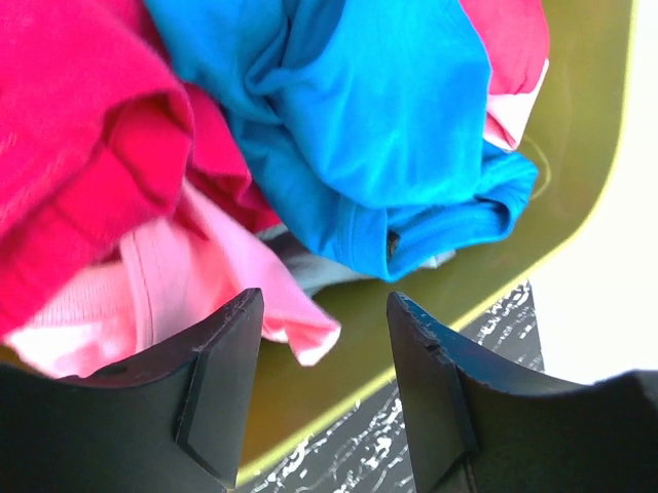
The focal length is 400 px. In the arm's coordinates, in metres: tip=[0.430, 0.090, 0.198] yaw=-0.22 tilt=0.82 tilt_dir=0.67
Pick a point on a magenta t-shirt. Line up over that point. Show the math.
Magenta t-shirt: pixel (72, 134)
Where the gripper would land: (298, 286)
Error right in the picture ≈ -0.074 m
Error up in the picture ≈ 0.058 m
Picture right, in the arm's axes = (cos(yaw), sin(yaw)) = (cos(-0.22), sin(-0.22)) = (0.976, -0.218)
Picture up, in the arm's axes = (-sin(yaw), cos(yaw)) = (0.218, 0.976)
Move = error right × picture right + error up × picture up = -0.074 × (0.976, -0.218) + 0.058 × (0.218, 0.976) = (-0.060, 0.073) m
New position = tip + move = (0.430, 0.090) + (-0.060, 0.073) = (0.370, 0.163) m
Length of the move = √((-0.060)² + 0.073²) = 0.094 m
Lined up already (within 0.02 m)? 0.094 ≥ 0.02, so no
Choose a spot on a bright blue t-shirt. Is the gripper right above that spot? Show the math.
Bright blue t-shirt: pixel (380, 123)
Where the gripper would land: (298, 286)
Error right in the picture ≈ 0.045 m
Error up in the picture ≈ 0.065 m
Picture right, in the arm's axes = (cos(yaw), sin(yaw)) = (cos(-0.22), sin(-0.22)) = (0.976, -0.218)
Picture up, in the arm's axes = (-sin(yaw), cos(yaw)) = (0.218, 0.976)
Move = error right × picture right + error up × picture up = 0.045 × (0.976, -0.218) + 0.065 × (0.218, 0.976) = (0.058, 0.054) m
New position = tip + move = (0.430, 0.090) + (0.058, 0.054) = (0.488, 0.144) m
Length of the move = √(0.058² + 0.054²) = 0.079 m
Lined up (within 0.02 m)? 0.079 ≥ 0.02, so no
